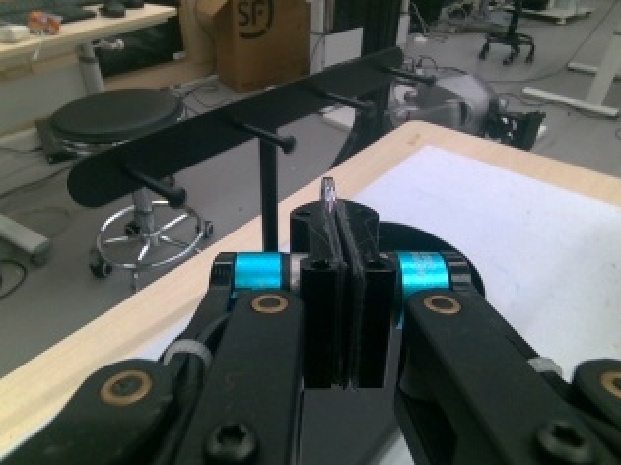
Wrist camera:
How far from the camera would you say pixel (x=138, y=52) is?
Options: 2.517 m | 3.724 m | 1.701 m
2.517 m

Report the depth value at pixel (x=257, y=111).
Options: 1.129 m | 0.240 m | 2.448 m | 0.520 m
0.240 m

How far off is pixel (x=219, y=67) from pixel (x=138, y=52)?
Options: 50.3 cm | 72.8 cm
50.3 cm

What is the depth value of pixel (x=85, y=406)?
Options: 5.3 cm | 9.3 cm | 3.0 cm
5.3 cm

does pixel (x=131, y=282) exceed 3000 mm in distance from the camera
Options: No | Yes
No

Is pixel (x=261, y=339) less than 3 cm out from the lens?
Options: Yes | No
No

